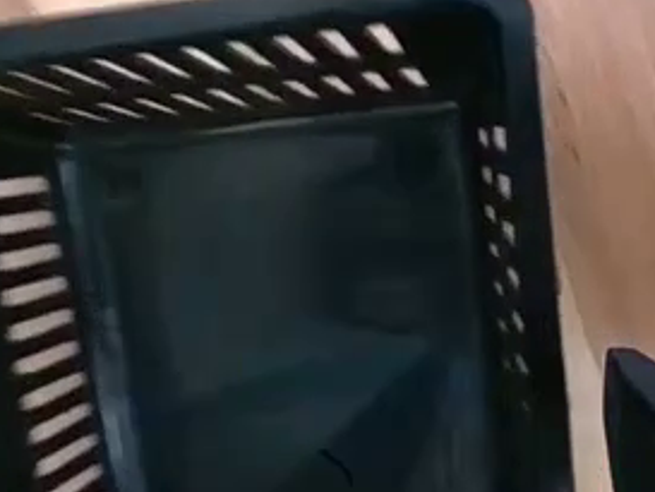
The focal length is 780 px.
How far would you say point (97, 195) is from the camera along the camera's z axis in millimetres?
172

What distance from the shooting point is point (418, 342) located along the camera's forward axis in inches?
6.25

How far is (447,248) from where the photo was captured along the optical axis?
0.154 metres

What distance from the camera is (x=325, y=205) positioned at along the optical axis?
15.9 cm

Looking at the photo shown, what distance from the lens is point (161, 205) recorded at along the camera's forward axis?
0.168 m

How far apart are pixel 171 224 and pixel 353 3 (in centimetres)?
7.7

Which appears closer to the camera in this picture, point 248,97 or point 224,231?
point 248,97

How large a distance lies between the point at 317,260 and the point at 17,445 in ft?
0.218

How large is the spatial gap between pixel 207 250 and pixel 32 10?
0.060 metres

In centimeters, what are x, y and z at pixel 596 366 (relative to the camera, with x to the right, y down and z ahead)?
(5.5, 2.4, 15.1)

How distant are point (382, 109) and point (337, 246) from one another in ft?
0.096

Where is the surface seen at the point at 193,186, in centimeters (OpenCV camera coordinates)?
(-2.6, -1.2, 16.5)

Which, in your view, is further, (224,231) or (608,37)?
(224,231)

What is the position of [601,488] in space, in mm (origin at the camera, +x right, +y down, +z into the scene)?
(57, 51, 154)

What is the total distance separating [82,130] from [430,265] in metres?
0.073

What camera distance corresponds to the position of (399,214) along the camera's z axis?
156mm

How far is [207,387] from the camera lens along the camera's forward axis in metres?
0.173

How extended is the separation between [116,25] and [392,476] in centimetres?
7.6

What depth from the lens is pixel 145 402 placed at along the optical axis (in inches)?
6.98

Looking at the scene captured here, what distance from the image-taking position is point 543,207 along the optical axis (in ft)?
0.348
